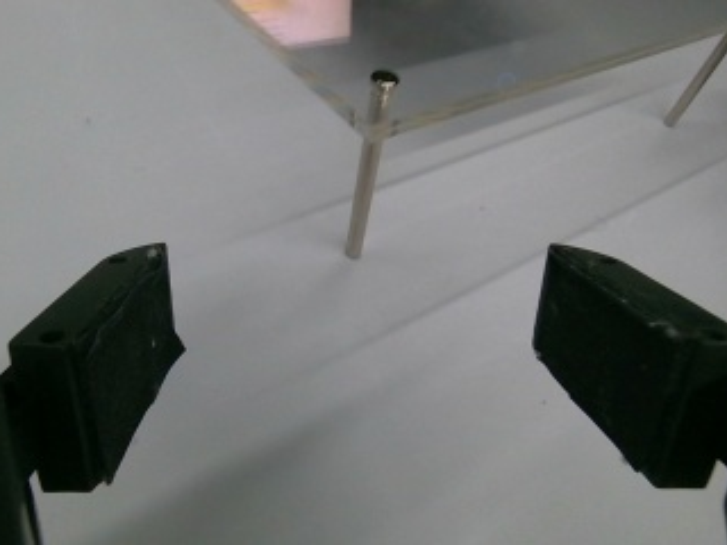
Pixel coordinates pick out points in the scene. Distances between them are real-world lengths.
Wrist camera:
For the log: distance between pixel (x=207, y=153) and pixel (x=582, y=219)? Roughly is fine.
Around 7 inches.

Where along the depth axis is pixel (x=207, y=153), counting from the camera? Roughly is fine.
Around 8 inches.

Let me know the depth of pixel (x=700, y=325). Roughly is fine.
Around 3 inches.

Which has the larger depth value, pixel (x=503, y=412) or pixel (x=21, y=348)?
Pixel (x=503, y=412).

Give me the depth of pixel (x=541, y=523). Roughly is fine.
Around 6 inches.

